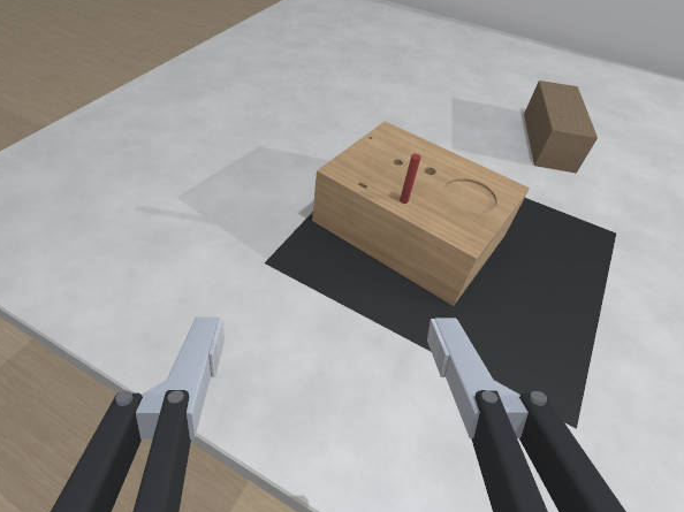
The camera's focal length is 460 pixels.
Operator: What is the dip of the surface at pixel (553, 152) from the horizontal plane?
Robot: Approximately 90°.
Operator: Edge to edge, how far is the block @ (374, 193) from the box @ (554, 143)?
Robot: Approximately 15.7cm.
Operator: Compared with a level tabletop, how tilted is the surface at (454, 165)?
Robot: Approximately 0°.
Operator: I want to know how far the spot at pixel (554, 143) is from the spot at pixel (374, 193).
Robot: Approximately 30.0cm.
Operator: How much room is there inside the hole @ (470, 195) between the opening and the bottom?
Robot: Approximately 0.3cm.
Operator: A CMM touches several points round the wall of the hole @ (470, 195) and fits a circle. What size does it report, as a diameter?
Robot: Approximately 5.2cm.
